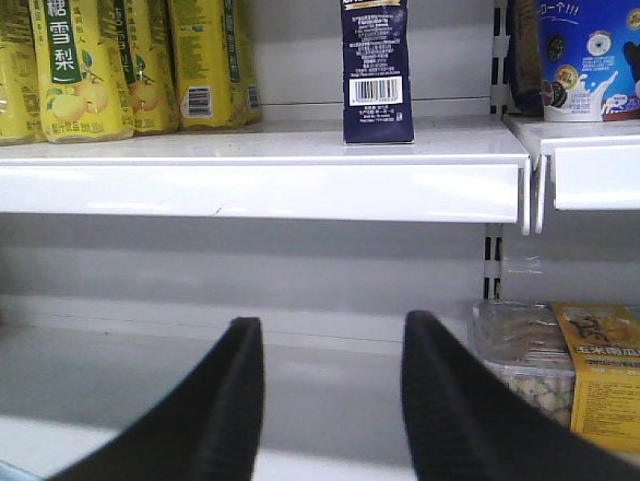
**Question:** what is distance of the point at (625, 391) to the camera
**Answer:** Roughly 17.9 in

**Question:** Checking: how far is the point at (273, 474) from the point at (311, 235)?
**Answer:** Roughly 11.0 in

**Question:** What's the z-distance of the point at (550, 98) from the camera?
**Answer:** Roughly 15.0 in

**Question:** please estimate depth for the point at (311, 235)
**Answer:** Roughly 26.4 in

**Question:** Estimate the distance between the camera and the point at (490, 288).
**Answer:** Roughly 24.8 in

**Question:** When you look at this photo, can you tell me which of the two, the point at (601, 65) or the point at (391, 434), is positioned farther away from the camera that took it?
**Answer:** The point at (391, 434)

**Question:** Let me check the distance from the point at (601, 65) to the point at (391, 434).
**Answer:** Roughly 15.0 in

